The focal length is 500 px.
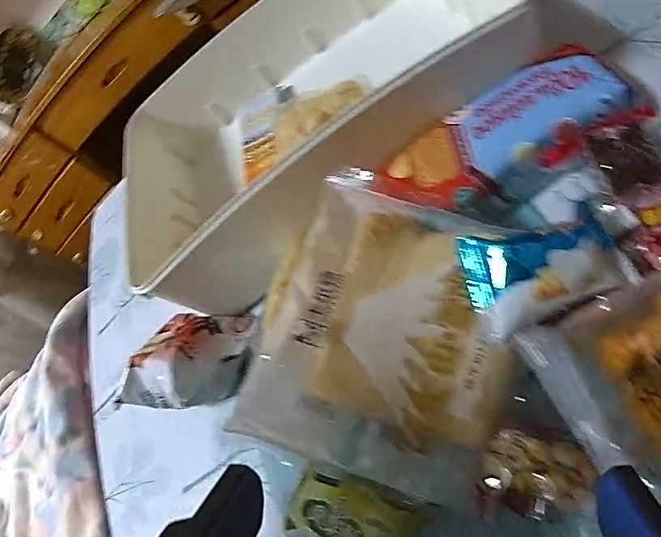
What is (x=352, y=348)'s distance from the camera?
230 mm

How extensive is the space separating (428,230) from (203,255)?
0.141 meters

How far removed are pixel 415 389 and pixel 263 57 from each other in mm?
380

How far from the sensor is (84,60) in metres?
1.034

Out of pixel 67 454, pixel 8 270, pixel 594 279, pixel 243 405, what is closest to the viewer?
pixel 594 279

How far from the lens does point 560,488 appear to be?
0.181 m

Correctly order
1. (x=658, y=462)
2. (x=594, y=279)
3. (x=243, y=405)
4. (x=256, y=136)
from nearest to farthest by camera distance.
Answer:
(x=658, y=462), (x=594, y=279), (x=243, y=405), (x=256, y=136)

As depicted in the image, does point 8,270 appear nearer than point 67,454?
No

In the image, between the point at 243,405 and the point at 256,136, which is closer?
the point at 243,405

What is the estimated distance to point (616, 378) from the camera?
0.181 meters

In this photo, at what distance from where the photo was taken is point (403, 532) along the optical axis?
0.763 ft

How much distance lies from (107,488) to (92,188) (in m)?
1.110

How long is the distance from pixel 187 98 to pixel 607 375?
1.472 feet

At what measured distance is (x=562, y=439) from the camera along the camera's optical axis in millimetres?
192

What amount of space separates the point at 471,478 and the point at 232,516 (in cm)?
14.4

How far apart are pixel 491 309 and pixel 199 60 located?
37.9 centimetres

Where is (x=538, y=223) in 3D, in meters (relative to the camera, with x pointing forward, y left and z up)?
(0.272, -0.120, 0.029)

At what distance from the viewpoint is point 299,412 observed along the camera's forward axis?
23.7 centimetres

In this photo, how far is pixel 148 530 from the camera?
13.76 inches

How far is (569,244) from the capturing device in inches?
8.18

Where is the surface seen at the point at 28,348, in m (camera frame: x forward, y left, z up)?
(1.481, 1.061, -0.229)

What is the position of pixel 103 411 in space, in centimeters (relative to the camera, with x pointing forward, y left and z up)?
(44.5, 23.2, -13.1)
